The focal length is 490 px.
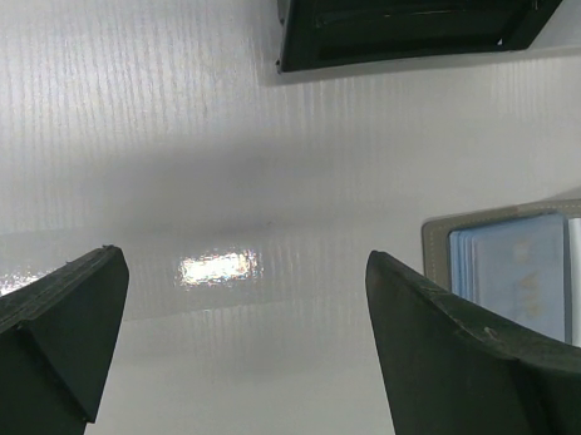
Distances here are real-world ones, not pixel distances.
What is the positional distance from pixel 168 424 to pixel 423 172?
0.184m

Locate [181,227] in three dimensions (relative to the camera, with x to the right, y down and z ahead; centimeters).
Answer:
(-5.2, 0.5, 23.6)

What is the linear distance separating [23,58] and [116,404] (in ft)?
0.556

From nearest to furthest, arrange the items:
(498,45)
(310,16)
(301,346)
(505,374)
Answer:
(505,374) → (310,16) → (498,45) → (301,346)

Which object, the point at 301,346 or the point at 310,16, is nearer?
the point at 310,16

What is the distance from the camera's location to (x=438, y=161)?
0.856ft

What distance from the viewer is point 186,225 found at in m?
0.236

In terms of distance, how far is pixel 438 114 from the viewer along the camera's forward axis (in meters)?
0.256

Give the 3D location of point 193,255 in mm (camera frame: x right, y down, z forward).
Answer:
(-47, 18, 240)

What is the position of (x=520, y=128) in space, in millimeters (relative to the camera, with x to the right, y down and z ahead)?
(121, -47, 268)

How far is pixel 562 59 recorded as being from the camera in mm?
266

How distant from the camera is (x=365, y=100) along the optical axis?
24.6cm

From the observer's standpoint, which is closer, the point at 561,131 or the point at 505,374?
the point at 505,374

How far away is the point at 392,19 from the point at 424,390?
0.136 meters

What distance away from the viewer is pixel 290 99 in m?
0.237

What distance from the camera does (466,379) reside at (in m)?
0.079

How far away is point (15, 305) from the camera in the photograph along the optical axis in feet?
0.310

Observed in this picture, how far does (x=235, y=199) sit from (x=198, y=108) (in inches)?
1.83

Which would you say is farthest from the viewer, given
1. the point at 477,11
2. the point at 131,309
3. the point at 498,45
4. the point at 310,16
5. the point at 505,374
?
the point at 131,309

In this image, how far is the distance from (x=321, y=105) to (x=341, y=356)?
0.431 feet

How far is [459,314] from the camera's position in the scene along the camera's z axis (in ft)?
0.315

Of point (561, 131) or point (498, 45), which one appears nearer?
point (498, 45)

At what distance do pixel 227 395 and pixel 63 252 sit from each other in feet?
0.361
